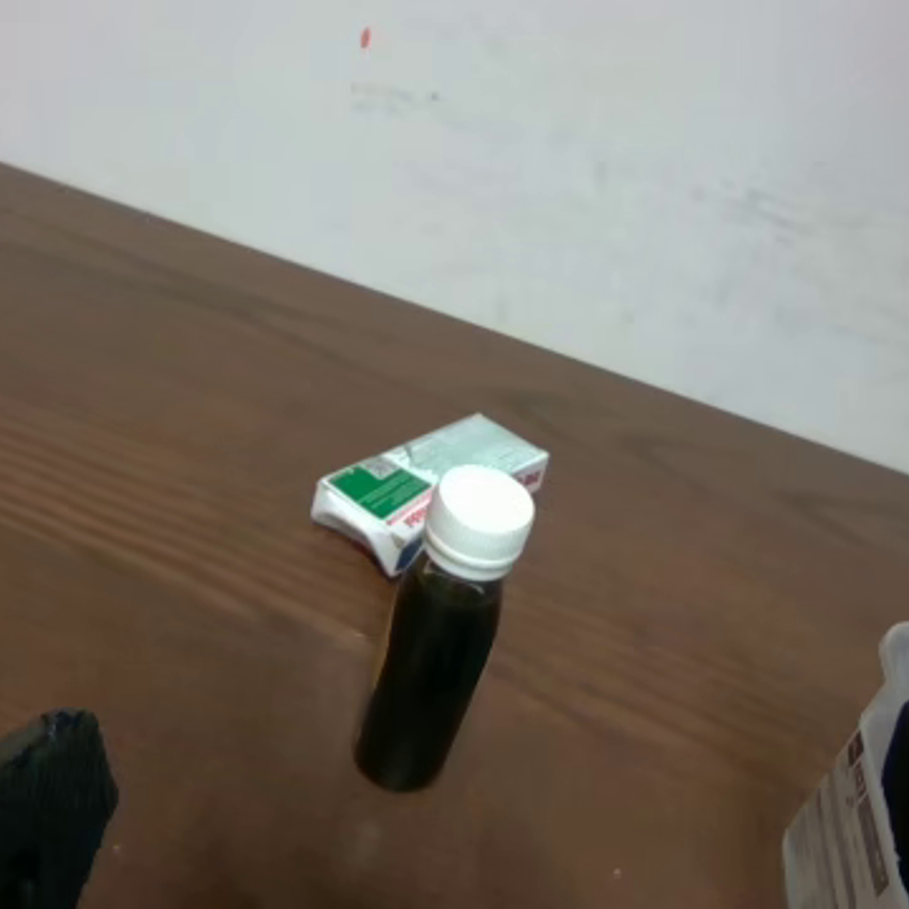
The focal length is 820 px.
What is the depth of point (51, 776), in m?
0.084
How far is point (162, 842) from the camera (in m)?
0.241
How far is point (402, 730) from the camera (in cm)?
26.1
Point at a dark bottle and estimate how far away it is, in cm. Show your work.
Position in the image: (481, 513)
Edge pixels: (393, 613), (491, 645)
Size in the image = sqrt((491 - 393)**2 + (645 - 613)**2) = 103 px
True size ~ 3.1 cm
Distance = focal length * true size / size in the image = 820 * 3.1 / 103 = 24.7 cm
